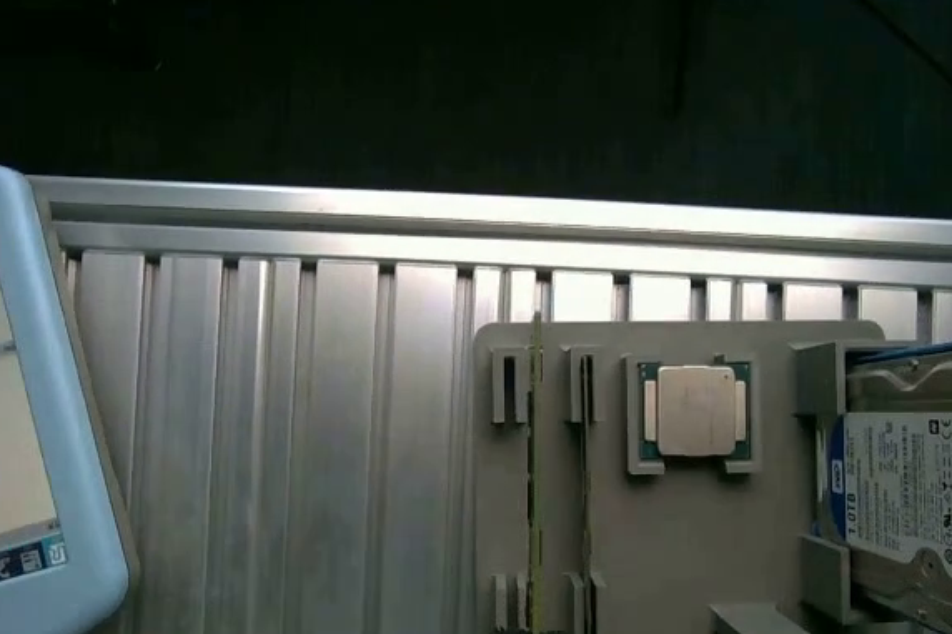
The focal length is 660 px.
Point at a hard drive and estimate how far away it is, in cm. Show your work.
Pixel: (927, 495)
Edges: (927, 348), (927, 624)
Size in pixels = 624 - 348 = 276 px
Physical size ≈ 10.2 cm
Distance from the camera = focal length * physical size / size in pixels = 660 * 10.2 / 276 = 24.4 cm
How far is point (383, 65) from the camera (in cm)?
118.6
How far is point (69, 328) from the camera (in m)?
0.295
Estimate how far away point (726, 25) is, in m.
1.222
